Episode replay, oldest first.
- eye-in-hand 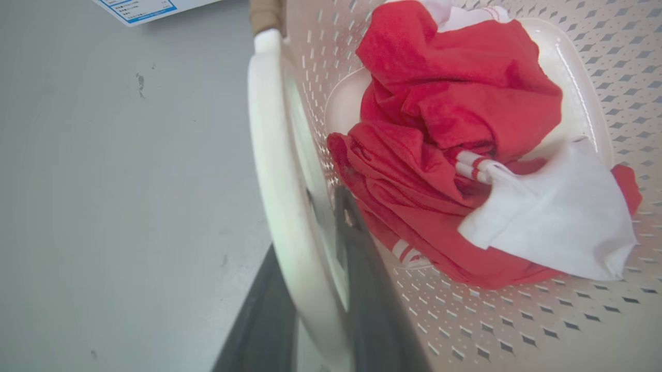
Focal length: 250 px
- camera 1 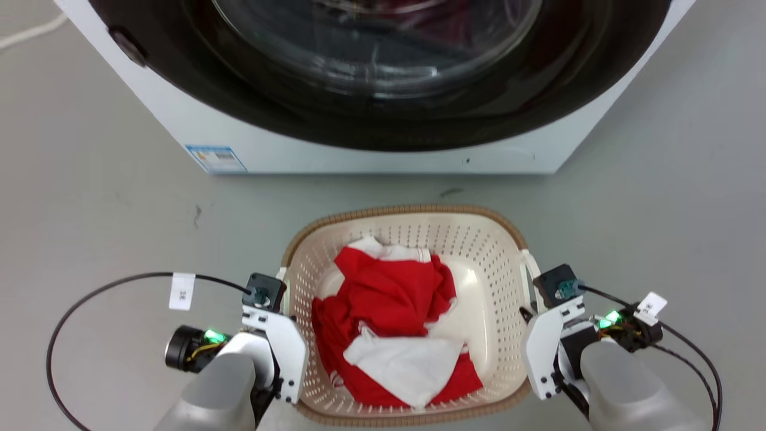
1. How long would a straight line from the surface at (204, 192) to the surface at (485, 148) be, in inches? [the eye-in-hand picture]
Straight line: 14.2 inches.
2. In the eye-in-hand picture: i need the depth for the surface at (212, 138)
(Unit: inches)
Looks like 15.0 inches.
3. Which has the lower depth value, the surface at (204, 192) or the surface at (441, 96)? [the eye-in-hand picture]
Pretty sure it's the surface at (441, 96).
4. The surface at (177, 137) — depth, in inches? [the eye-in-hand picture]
Close to 15.0 inches.
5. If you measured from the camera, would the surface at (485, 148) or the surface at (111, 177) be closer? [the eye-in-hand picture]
Looks like the surface at (485, 148).
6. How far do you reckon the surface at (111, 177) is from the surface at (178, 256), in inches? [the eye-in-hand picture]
~6.3 inches
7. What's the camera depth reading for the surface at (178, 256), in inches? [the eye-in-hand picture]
Roughly 14.6 inches from the viewpoint.
